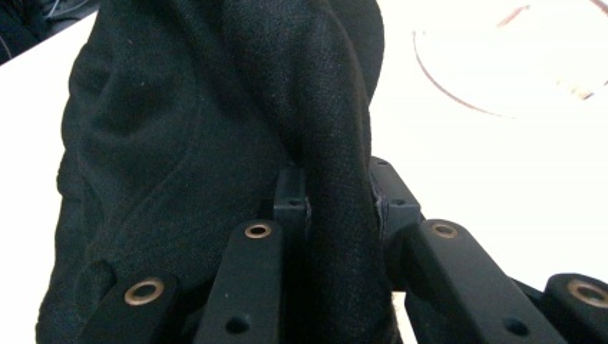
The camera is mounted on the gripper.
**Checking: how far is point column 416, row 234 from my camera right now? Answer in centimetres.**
7.4

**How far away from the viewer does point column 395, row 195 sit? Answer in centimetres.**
8.4

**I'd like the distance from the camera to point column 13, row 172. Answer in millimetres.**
248

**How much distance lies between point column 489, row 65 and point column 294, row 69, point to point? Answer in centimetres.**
18.7

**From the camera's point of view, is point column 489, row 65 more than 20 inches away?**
no

